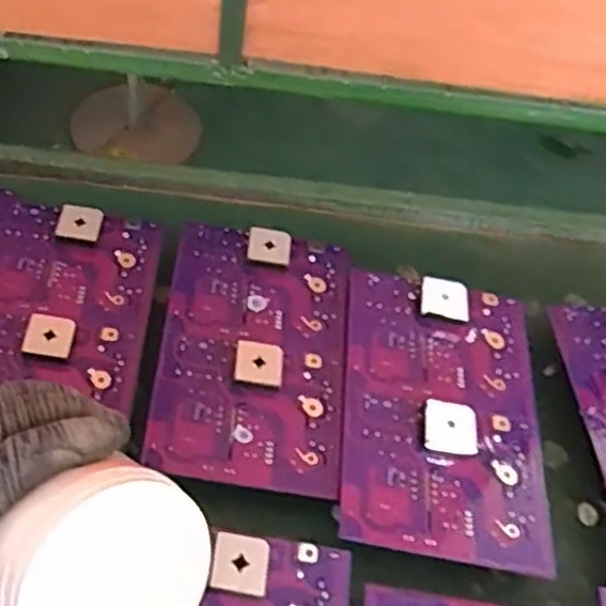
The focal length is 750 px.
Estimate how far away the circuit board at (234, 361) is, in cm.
50.4
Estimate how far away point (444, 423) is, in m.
0.478
